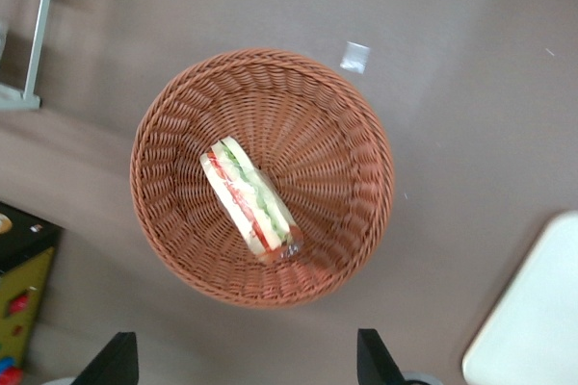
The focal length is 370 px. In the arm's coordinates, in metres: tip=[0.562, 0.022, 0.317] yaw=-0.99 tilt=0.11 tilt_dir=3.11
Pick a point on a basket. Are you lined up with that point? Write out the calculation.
Basket: at (332, 165)
Going straight down, the gripper lands at: (273, 194)
Offset right in the image ≈ 0.066 m
Offset up in the image ≈ 0.017 m
Image right, in the arm's axes = (cos(yaw), sin(yaw)) = (cos(-0.99), sin(-0.99)) = (0.549, -0.836)
Image up, in the arm's axes = (-sin(yaw), cos(yaw)) = (0.836, 0.549)
Move = offset right × image right + offset up × image up = 0.066 × (0.549, -0.836) + 0.017 × (0.836, 0.549) = (0.050, -0.046) m
New position = tip + move = (0.562, 0.022) + (0.050, -0.046) = (0.612, -0.024) m
Length of the move = √(0.050² + (-0.046)²) = 0.068 m
Lined up (within 0.02 m)? 0.068 ≥ 0.02, so no
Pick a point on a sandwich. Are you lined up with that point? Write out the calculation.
Sandwich: at (250, 199)
Going straight down, the gripper lands at: (273, 194)
Offset right in the image ≈ -0.023 m
Offset up in the image ≈ -0.004 m
Image right, in the arm's axes = (cos(yaw), sin(yaw)) = (cos(-0.99), sin(-0.99)) = (0.549, -0.836)
Image up, in the arm's axes = (-sin(yaw), cos(yaw)) = (0.836, 0.549)
Move = offset right × image right + offset up × image up = -0.023 × (0.549, -0.836) + (-0.004) × (0.836, 0.549) = (-0.016, 0.017) m
New position = tip + move = (0.562, 0.022) + (-0.016, 0.017) = (0.546, 0.039) m
Length of the move = √((-0.016)² + 0.017²) = 0.023 m
Lined up (within 0.02 m)? 0.023 ≥ 0.02, so no
